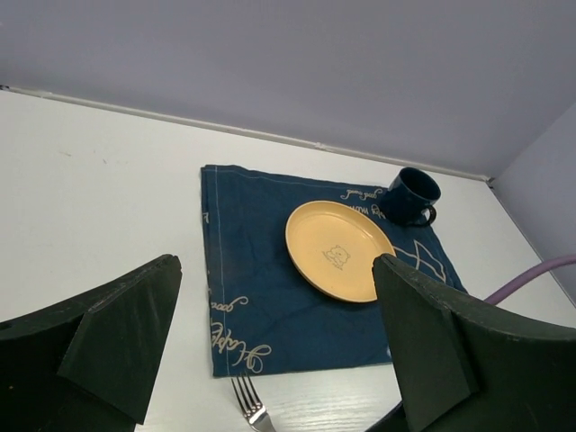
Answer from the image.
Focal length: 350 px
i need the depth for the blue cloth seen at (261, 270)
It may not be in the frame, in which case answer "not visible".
51.1 centimeters
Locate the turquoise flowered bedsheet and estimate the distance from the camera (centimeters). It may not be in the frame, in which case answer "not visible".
not visible
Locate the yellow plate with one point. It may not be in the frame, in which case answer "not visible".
(315, 229)
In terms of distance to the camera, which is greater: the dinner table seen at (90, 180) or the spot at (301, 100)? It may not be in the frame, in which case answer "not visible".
the spot at (301, 100)
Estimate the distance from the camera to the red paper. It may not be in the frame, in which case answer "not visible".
not visible
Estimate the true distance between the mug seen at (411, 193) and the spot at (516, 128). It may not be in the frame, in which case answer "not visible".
44.1 centimeters
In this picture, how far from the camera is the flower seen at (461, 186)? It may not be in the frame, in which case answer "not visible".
not visible
